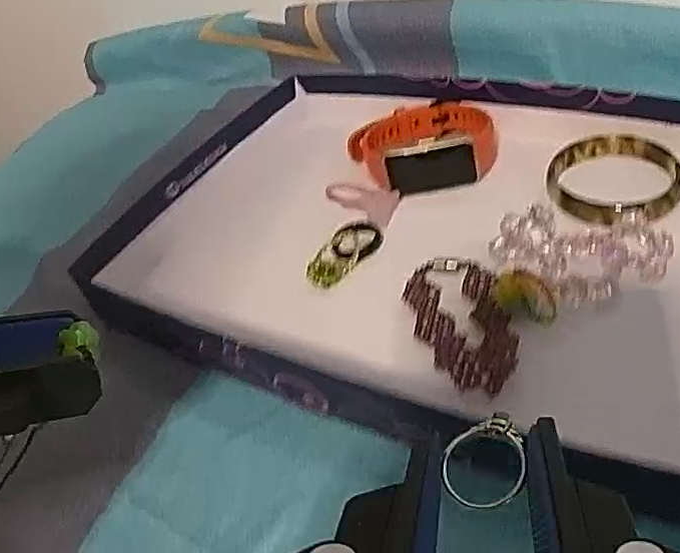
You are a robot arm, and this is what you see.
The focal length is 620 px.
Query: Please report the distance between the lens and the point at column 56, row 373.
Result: approx. 15.9 cm
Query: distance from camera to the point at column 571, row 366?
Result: approx. 18.9 cm
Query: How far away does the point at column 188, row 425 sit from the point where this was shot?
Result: approx. 22.2 cm
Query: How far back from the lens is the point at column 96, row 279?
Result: approx. 28.0 cm
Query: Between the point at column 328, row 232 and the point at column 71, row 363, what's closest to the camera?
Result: the point at column 71, row 363
